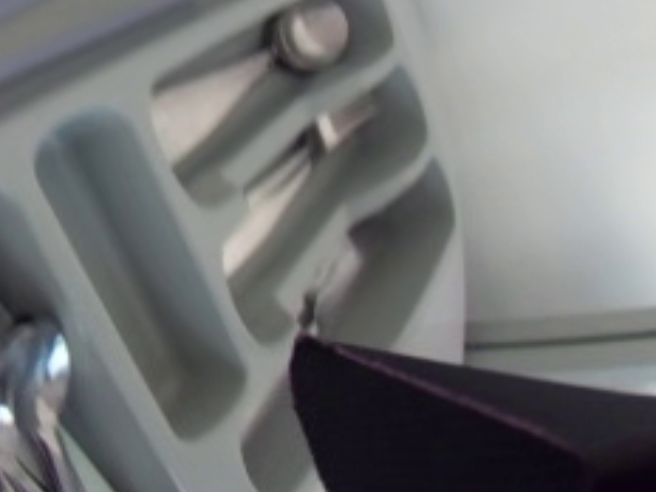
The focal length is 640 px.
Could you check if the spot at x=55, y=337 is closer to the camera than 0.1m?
No
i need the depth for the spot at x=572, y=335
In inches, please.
23.7in
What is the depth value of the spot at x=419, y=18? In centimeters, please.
67.1cm
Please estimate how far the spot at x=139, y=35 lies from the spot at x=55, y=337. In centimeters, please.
15.1cm
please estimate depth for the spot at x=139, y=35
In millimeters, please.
271mm
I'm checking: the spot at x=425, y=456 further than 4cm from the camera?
Yes
